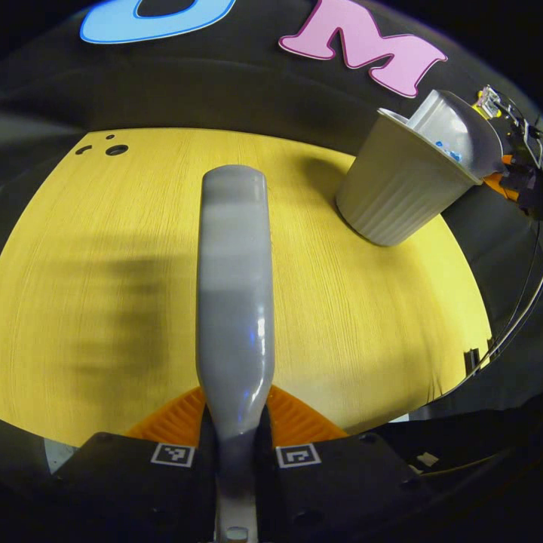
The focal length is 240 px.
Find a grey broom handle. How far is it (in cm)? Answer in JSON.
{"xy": [235, 302], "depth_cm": 9.7}
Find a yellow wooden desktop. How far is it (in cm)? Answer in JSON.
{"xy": [95, 302], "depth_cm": 28.1}
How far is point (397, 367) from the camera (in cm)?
29.5
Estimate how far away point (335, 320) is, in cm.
32.1
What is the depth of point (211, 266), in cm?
10.1
